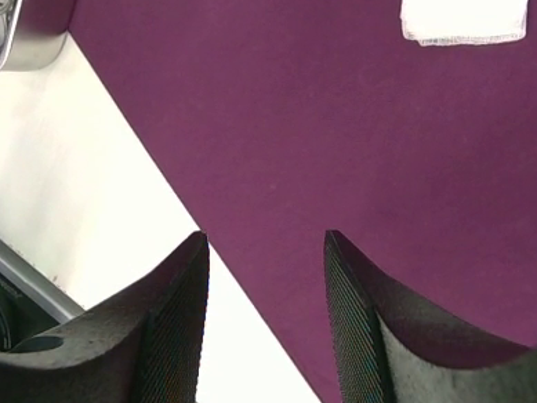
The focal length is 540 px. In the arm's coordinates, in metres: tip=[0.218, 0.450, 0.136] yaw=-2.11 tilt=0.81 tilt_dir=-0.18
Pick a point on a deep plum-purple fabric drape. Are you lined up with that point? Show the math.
Deep plum-purple fabric drape: pixel (529, 180)
Going straight down, the gripper lands at: (353, 185)
Offset right in the image ≈ 0.077 m
Offset up in the image ≈ 0.006 m
Image right, in the arm's axes = (cos(yaw), sin(yaw)) = (cos(-2.11), sin(-2.11)) = (-0.513, -0.858)
Image up, in the arm's axes = (-sin(yaw), cos(yaw)) = (0.858, -0.513)
Move = offset right · image right + offset up · image up = 0.077 · (-0.513, -0.858) + 0.006 · (0.858, -0.513) = (-0.034, -0.069) m
Target = tip + move = (0.218, 0.450) + (-0.034, -0.069) = (0.184, 0.381) m
Length of the move = √((-0.034)² + (-0.069)²) = 0.077 m
Lined up (within 0.02 m)? 0.077 ≥ 0.02, so no
